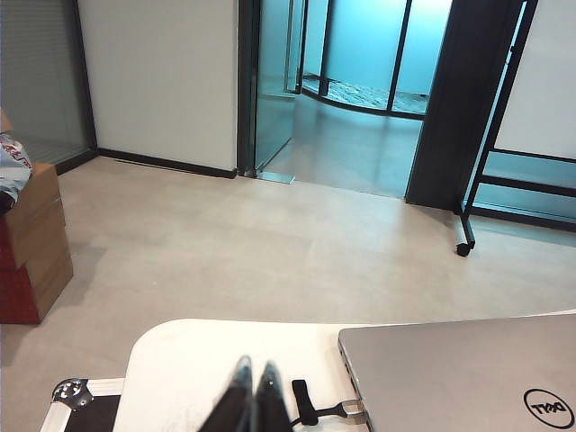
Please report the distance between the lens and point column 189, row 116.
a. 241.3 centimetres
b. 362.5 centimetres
a. 241.3 centimetres
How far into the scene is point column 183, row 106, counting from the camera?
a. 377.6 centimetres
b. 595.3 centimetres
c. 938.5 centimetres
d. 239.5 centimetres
d. 239.5 centimetres
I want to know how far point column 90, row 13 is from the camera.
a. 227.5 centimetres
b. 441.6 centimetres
a. 227.5 centimetres
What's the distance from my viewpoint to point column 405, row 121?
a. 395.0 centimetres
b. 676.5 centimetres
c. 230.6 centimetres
a. 395.0 centimetres
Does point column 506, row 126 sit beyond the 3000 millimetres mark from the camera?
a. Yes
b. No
b. No
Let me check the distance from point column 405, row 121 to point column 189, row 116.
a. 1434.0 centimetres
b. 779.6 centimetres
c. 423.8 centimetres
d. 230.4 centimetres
d. 230.4 centimetres
